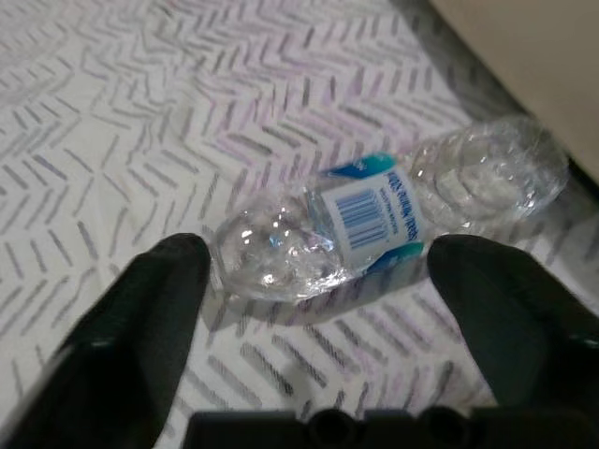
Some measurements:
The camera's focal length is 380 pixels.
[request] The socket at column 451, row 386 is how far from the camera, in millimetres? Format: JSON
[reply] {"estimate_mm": null}
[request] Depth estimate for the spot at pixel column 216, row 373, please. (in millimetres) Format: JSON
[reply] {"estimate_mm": 192}
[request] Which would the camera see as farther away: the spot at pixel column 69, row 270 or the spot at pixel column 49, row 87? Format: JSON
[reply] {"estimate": "spot at pixel column 49, row 87"}
